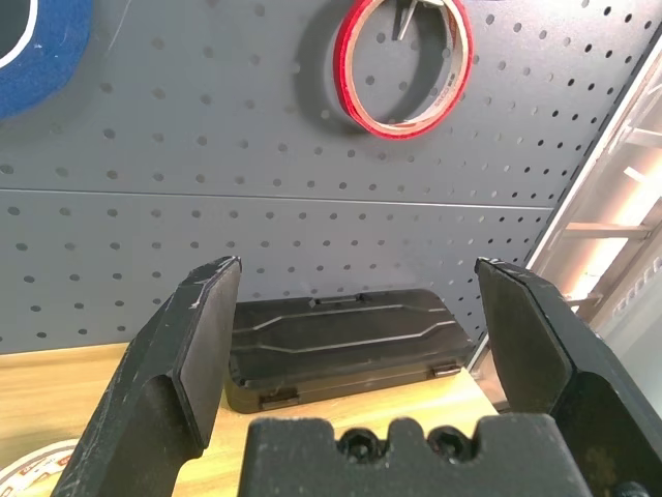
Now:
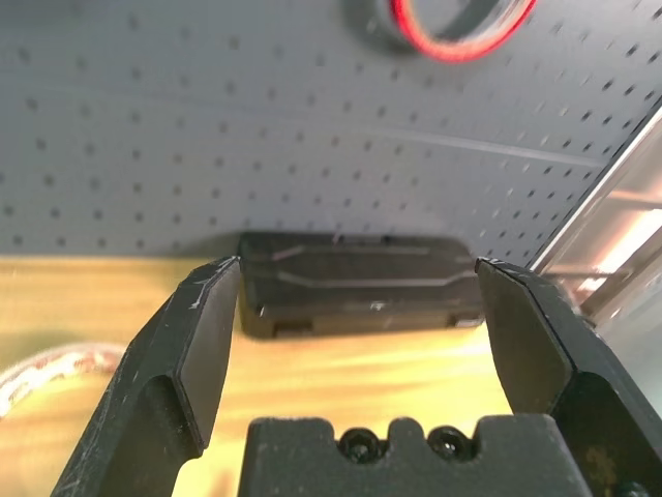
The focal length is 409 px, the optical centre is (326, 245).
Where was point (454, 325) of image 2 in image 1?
[434, 376]
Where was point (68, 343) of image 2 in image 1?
[52, 443]
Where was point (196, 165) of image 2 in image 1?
[172, 250]
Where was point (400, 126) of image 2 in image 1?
[361, 196]
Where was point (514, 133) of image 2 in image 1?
[466, 190]
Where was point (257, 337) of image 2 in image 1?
[243, 411]
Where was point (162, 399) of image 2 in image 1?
on the gripper
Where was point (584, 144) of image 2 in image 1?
[531, 193]
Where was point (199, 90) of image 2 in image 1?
[171, 184]
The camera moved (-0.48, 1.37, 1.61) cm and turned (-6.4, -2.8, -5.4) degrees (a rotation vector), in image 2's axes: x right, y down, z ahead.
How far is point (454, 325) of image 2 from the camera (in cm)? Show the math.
Same point in image 1: (434, 376)
Lens distortion: small
Without the rotation = (434, 376) rotated by (6.4, 2.8, 5.4) degrees = (441, 339)
Parallax in y = 339 - 325 = 14 px
Pixels from centre = 339 - 245 = 94 px
Depth = (focal length · move down - pixels from centre · move ahead) / parallax = (409 · 1.37 - 94 · 1.61) / 14 = (560.33 - 151.34) / 14 = 408.99 / 14 = 29.2 cm
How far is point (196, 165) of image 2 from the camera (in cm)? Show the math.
Same point in image 1: (172, 250)
Lens distortion: small
Without the rotation = (172, 250) rotated by (6.4, 2.8, 5.4) degrees = (196, 191)
Parallax in y = 191 - 165 = 26 px
Pixels from centre = 191 - 245 = -54 px
Depth = (focal length · move down - pixels from centre · move ahead) / parallax = (409 · 1.37 - (-54) · 1.61) / 26 = (560.33 - (-86.94)) / 26 = 647.27 / 26 = 24.9 cm
